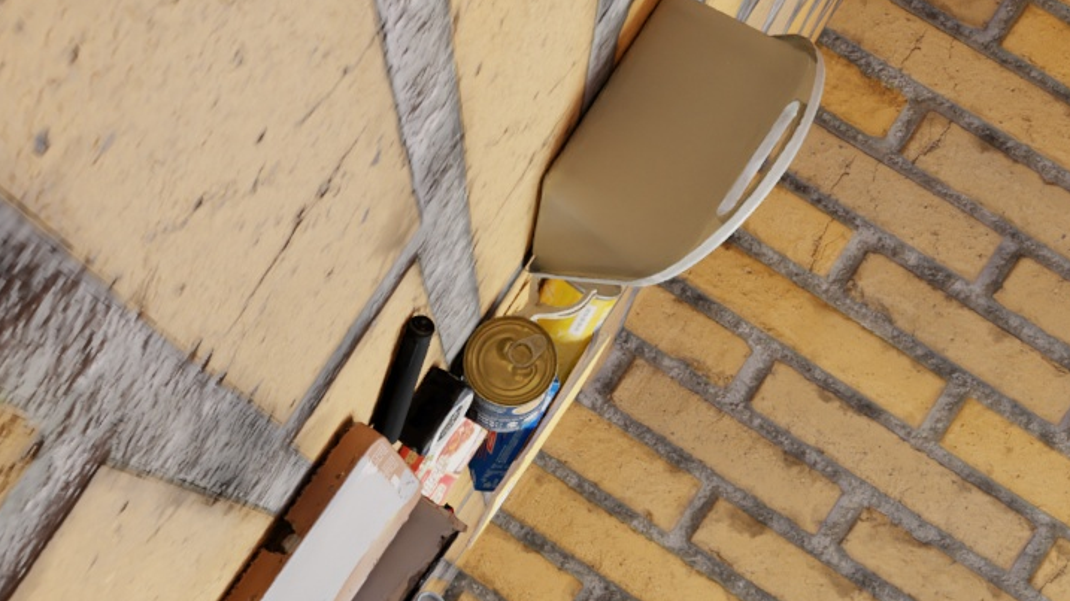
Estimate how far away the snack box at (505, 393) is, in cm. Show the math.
Edge pixels: (484, 322), (494, 491)
Actual size ≈ 15.9 cm
Size in the image = √((494 - 484)² + (491 - 322)²) = 169 px
Focal length ≈ 1370 px
Depth = focal length × actual size / size in the image = 1370 × 15.9 / 169 = 128.9 cm
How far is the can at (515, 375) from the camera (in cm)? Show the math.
Edge pixels: (507, 316), (507, 433)
Actual size ≈ 9.8 cm
Size in the image = 433 - 316 = 117 px
Depth = focal length × actual size / size in the image = 1370 × 9.8 / 117 = 114.8 cm
